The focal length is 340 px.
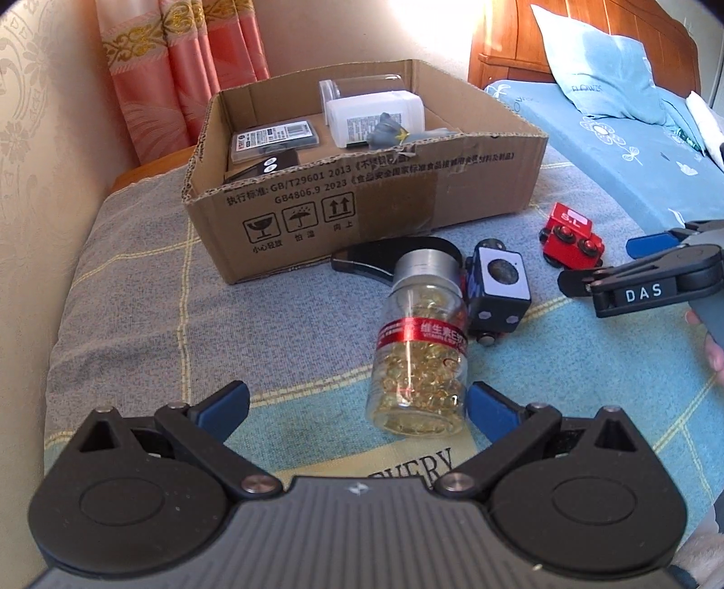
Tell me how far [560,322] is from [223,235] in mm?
222

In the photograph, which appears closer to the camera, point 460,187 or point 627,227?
point 460,187

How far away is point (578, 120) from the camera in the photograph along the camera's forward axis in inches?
26.73

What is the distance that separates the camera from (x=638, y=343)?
18.0 cm

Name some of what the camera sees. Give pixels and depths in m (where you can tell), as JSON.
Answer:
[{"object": "grey-and-blue checked cloth", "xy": [136, 318], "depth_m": 0.208}, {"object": "open brown cardboard box", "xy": [362, 200], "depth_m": 0.201}, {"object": "red wooden toy train engine", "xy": [573, 238], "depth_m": 0.204}, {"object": "clear jar", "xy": [362, 86]}, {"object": "white plastic bottle", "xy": [375, 115]}, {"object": "flat clear case", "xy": [273, 137]}]

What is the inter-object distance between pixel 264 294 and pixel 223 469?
0.16 metres

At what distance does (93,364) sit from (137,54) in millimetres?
414

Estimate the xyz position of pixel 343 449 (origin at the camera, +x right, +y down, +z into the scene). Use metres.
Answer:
(-0.007, 0.073, 0.160)

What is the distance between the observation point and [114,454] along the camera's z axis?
59mm

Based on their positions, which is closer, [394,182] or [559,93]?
[394,182]

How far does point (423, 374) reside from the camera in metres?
0.14

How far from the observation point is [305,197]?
0.611 feet

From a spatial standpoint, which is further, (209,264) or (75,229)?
(75,229)

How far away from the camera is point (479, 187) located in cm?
21.9

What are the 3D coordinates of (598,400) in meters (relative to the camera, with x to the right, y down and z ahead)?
(0.147, 0.059, 0.161)

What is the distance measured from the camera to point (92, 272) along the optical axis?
23.7 centimetres

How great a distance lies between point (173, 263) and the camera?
0.24m

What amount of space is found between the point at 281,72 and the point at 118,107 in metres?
0.63
